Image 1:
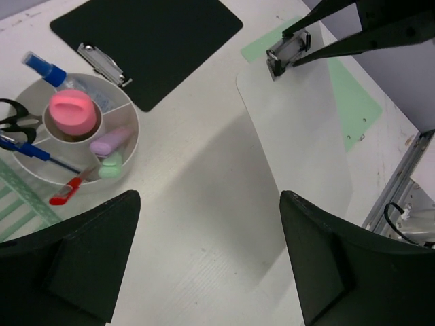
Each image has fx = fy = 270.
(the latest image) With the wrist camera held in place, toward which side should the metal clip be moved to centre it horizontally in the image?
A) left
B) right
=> B)
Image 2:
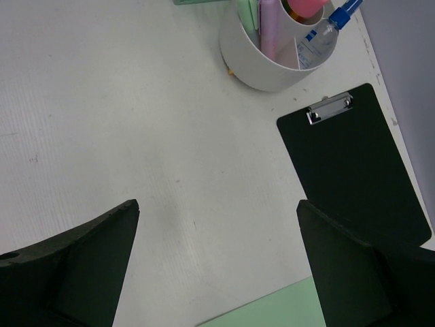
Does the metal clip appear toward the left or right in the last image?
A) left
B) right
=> B)
